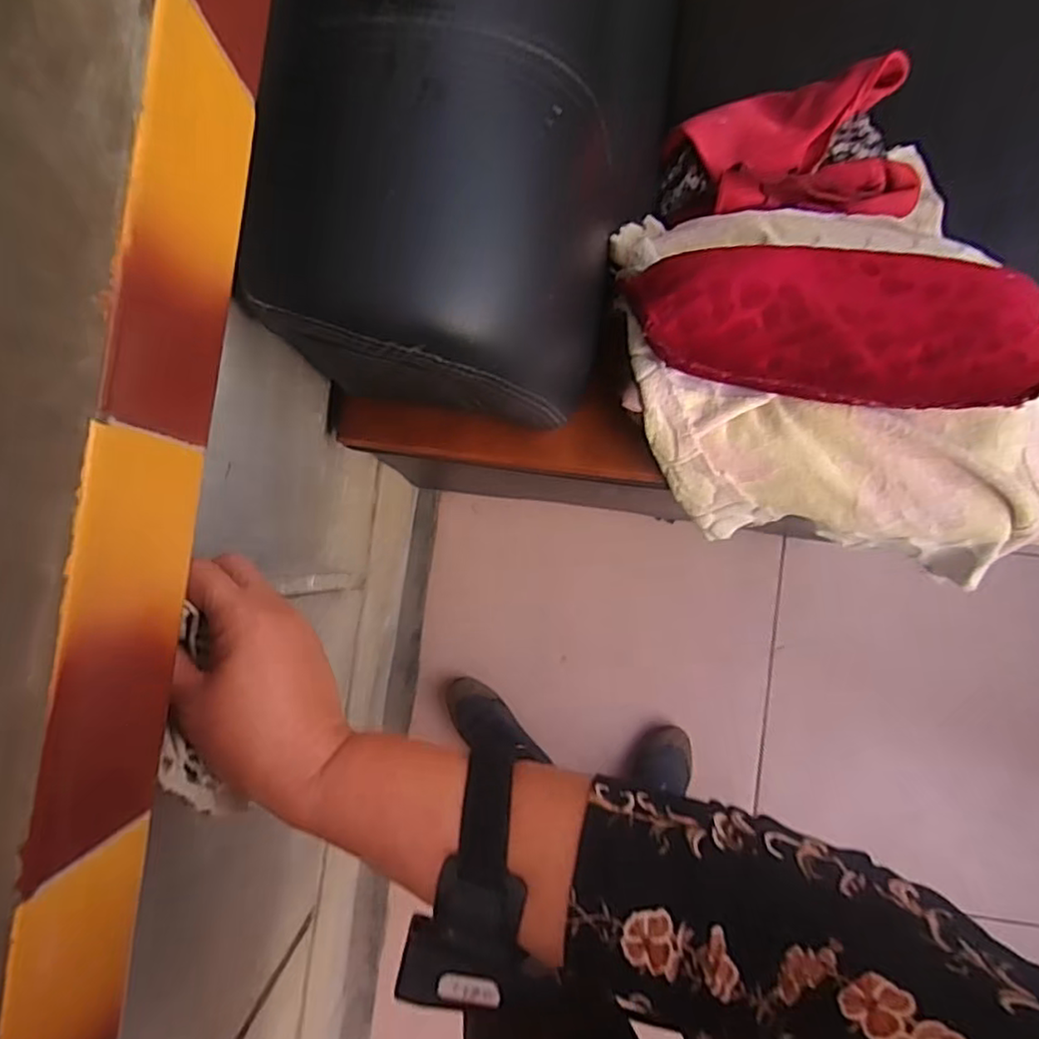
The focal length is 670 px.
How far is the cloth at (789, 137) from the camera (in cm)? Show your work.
Opposite edges: (662, 192), (921, 185)
True size ≈ 28.1 cm
Size in pixels = sqrt((921 - 662)^2 + (192 - 185)^2) = 259 px
Distance from the camera = focal length * true size / size in pixels = 670 * 28.1 / 259 = 72.7 cm
